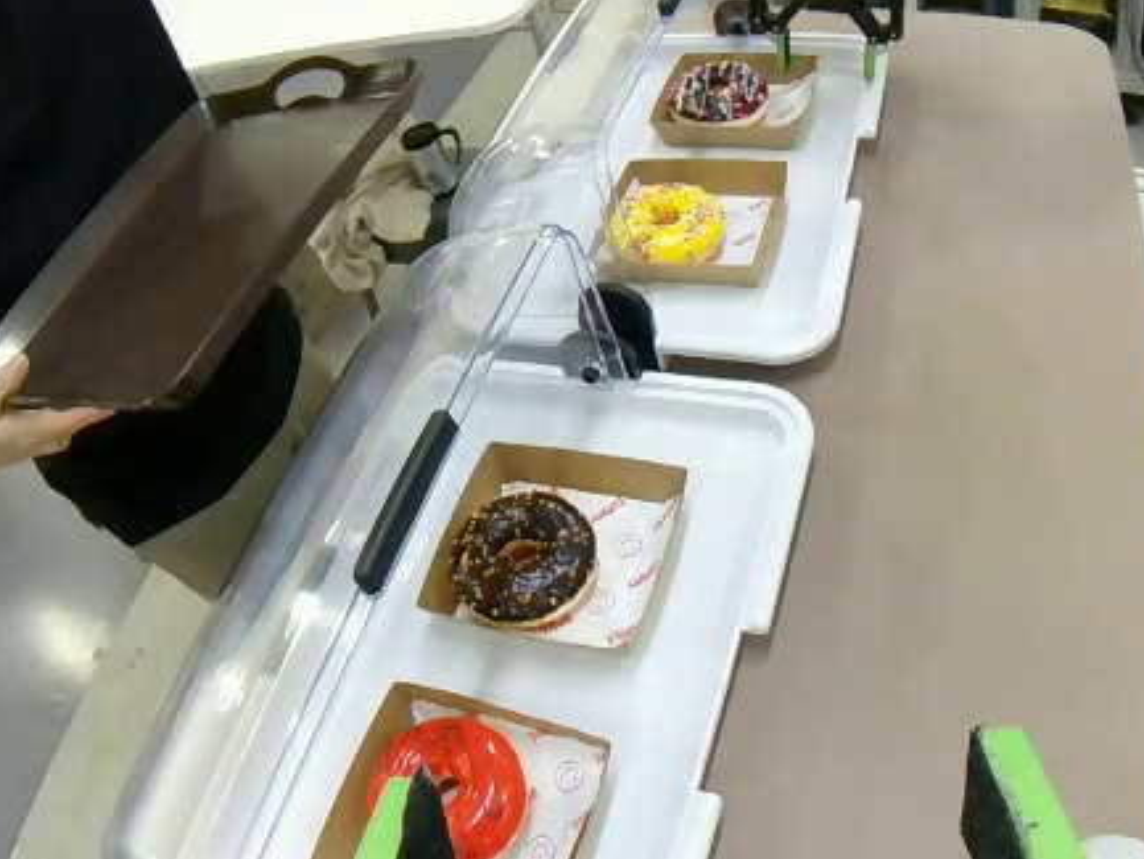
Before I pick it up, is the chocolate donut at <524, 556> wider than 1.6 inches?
Yes
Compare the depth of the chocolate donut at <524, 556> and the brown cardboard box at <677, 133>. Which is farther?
The brown cardboard box
